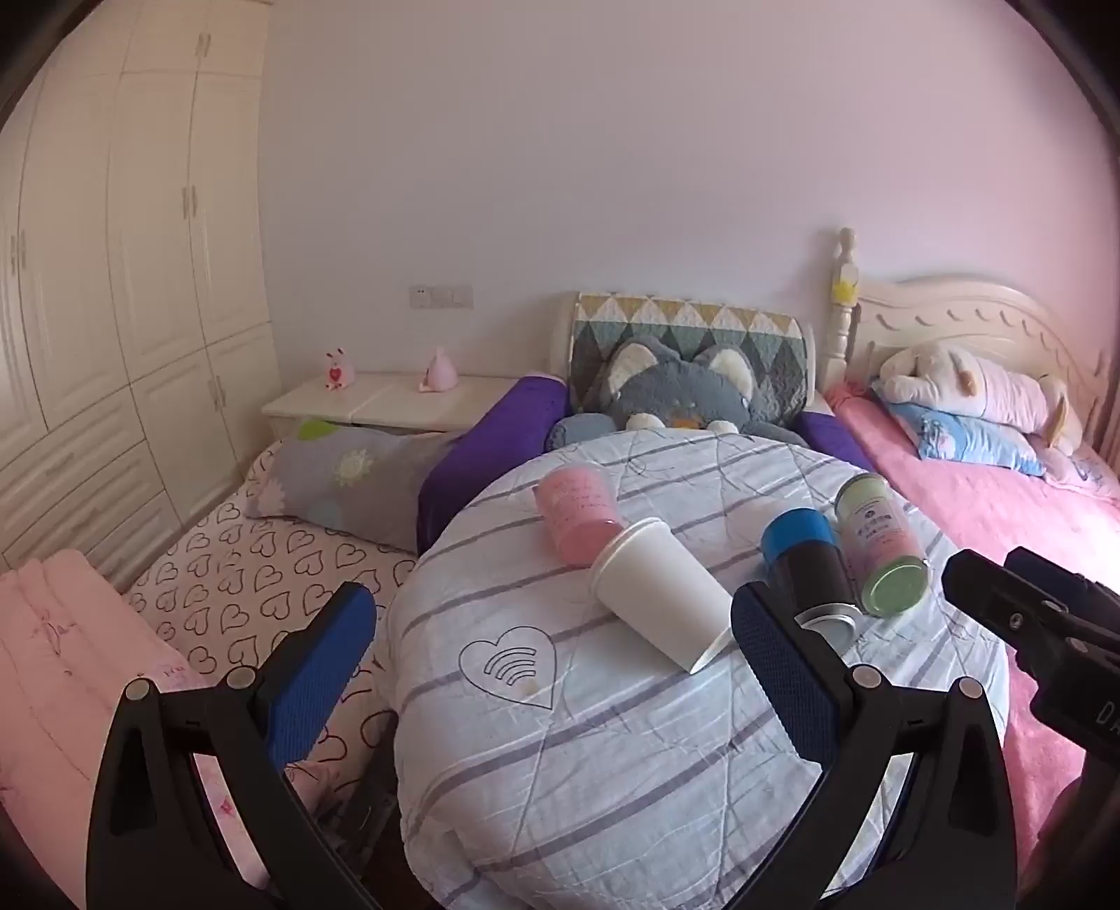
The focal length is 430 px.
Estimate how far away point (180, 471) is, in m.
1.261
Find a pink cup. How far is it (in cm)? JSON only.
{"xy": [577, 503], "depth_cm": 33.7}
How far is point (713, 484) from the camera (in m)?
0.455
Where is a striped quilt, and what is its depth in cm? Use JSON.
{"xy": [565, 769], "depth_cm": 19.5}
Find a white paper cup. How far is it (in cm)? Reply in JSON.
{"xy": [647, 579], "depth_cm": 26.0}
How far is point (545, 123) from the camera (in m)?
1.044
